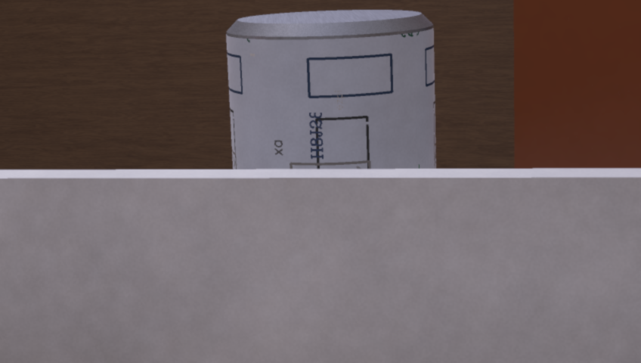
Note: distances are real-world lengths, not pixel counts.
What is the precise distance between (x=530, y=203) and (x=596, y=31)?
1203mm

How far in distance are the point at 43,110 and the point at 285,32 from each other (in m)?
3.248

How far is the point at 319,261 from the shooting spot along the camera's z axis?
1.092ft

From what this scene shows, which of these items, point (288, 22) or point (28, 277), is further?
point (288, 22)

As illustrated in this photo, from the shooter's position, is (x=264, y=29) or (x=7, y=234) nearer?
(x=7, y=234)

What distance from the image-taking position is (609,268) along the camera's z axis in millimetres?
320

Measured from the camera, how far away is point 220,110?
3.413 meters

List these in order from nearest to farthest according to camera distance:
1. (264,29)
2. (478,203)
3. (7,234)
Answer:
(478,203) < (7,234) < (264,29)

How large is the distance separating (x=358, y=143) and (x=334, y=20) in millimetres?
44

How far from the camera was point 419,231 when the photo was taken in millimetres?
326

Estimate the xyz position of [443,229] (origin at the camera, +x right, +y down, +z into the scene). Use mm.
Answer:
(33, 13, 325)

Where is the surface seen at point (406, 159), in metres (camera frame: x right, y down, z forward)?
(0.029, -0.008, 0.420)

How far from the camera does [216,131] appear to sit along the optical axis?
342.9 centimetres

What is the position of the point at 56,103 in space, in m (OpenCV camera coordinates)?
(-0.763, -0.224, 3.539)

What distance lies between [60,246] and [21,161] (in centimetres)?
336.0

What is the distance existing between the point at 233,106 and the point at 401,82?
0.199 ft

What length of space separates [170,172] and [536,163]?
1.409 metres

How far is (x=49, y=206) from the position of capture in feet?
1.126

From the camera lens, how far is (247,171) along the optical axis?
1.119 feet

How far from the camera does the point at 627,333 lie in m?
0.322

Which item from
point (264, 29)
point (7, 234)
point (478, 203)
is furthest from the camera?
point (264, 29)

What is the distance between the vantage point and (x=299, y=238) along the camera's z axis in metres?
0.332
